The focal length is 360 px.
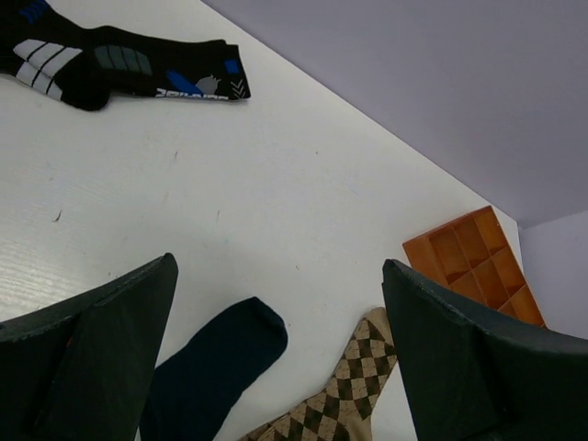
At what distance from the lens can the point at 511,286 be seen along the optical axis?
2.367 feet

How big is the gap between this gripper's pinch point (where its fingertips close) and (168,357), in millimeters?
267

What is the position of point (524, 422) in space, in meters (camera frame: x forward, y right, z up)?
(0.062, 0.040, -0.035)

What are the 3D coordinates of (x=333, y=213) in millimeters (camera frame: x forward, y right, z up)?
(545, 61, 14)

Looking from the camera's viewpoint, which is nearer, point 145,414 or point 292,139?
point 145,414

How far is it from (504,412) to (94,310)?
3.64 inches

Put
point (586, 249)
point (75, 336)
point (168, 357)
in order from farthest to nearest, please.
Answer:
point (586, 249) → point (168, 357) → point (75, 336)

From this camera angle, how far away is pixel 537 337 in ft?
0.233

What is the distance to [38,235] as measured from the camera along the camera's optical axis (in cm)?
33.1

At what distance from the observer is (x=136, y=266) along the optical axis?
369 millimetres

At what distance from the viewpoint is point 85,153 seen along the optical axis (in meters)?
0.376

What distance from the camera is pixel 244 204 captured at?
46.5 centimetres

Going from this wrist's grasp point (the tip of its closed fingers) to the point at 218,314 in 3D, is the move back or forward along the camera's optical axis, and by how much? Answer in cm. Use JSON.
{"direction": "forward", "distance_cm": 24.5}

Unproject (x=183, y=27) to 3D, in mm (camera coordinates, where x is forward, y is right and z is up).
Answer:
(501, -154, 275)

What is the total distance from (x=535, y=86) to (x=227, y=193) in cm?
50.6

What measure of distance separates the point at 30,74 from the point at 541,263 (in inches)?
39.86

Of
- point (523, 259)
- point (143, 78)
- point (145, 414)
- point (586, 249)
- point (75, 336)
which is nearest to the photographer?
point (75, 336)

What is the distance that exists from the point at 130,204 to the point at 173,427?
8.93 inches

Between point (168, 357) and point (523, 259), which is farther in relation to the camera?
point (523, 259)

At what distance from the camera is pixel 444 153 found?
725 millimetres

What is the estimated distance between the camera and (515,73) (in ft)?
1.783

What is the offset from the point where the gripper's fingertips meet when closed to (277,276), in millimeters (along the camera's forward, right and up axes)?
(310, -13, -50)

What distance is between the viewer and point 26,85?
1.198ft

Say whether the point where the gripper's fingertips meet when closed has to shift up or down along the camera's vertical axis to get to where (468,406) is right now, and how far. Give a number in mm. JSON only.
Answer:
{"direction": "down", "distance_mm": 22}

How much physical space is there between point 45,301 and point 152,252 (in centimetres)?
10.4

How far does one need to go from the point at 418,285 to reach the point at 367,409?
42.2 cm
